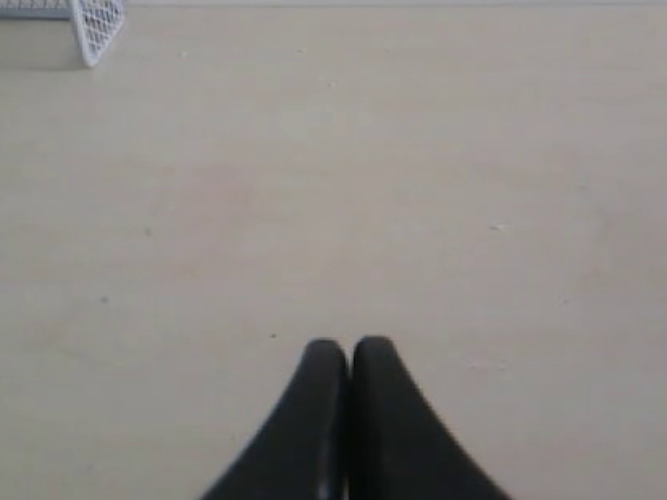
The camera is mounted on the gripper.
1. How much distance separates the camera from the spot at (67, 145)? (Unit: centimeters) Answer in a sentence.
The distance between the lens and the spot at (67, 145) is 49.4 cm.
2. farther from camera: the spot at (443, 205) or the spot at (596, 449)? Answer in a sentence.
Of the spot at (443, 205) and the spot at (596, 449), the camera is farther from the spot at (443, 205).
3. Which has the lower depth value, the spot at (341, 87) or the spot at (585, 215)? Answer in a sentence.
Measured from the camera, the closer of the spot at (341, 87) and the spot at (585, 215) is the spot at (585, 215).
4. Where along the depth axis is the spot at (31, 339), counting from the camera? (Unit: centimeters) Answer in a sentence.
From where the picture was taken, the spot at (31, 339) is about 36.6 cm away.
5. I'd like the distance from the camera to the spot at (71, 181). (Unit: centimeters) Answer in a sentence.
From the viewpoint of this photo, the spot at (71, 181) is 46.4 cm away.
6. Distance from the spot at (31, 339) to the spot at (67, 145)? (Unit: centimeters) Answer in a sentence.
The spot at (67, 145) and the spot at (31, 339) sit about 16.8 cm from each other.
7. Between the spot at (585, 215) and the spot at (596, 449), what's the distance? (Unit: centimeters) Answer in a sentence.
A string stretched from the spot at (585, 215) to the spot at (596, 449) would measure 15.1 cm.
